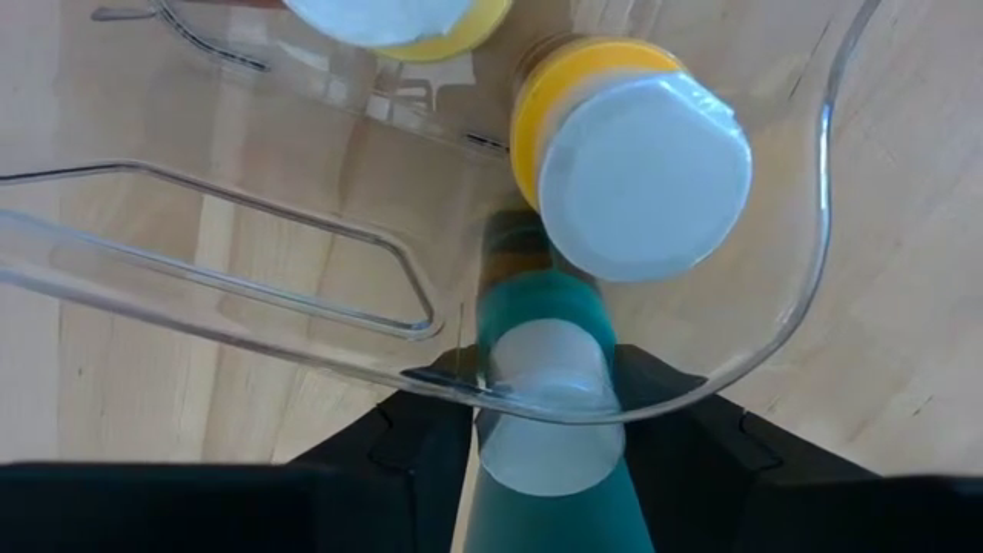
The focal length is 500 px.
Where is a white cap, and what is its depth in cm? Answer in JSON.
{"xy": [647, 160], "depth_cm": 6.1}
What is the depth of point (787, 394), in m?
0.204
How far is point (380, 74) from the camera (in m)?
0.153
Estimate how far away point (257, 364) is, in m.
0.203
